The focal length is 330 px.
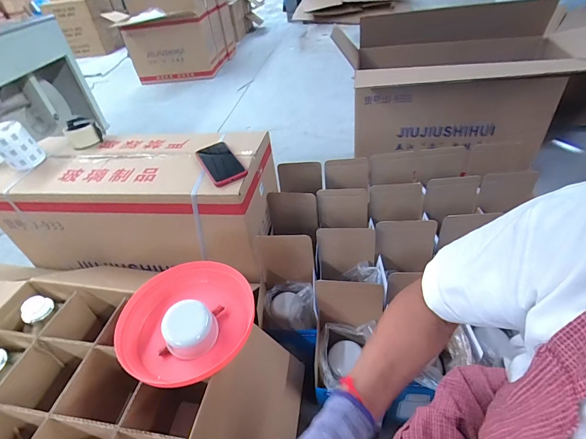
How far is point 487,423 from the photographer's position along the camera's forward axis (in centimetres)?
33.4

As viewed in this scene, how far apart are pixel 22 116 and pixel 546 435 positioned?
2366 millimetres

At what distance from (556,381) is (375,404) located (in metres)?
0.150

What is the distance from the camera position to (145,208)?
76.7 centimetres

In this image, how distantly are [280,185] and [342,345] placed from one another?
52.8cm

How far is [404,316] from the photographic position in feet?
1.191

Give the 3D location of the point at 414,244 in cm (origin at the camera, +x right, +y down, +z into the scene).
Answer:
(29.1, 6.0, 79.1)

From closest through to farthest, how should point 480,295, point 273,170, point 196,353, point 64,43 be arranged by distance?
point 480,295
point 196,353
point 273,170
point 64,43

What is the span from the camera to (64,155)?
917 mm

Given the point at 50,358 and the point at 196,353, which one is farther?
the point at 50,358

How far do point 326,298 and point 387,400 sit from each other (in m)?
0.363

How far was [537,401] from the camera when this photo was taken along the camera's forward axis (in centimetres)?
24.6

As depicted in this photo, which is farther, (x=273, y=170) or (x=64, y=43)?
(x=64, y=43)

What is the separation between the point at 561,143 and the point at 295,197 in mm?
1498

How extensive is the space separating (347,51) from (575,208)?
1.179 meters

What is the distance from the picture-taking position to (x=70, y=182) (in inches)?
32.36

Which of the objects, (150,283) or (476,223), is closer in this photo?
(150,283)

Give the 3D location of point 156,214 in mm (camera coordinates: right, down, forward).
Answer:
(-321, -11, 779)

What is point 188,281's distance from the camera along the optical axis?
0.645 meters

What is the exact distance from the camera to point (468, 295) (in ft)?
1.014

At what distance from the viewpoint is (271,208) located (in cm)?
91.4

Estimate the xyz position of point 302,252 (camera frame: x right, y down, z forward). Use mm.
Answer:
(22, 78, 777)

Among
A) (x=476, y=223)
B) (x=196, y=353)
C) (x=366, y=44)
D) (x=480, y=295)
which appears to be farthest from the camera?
(x=366, y=44)
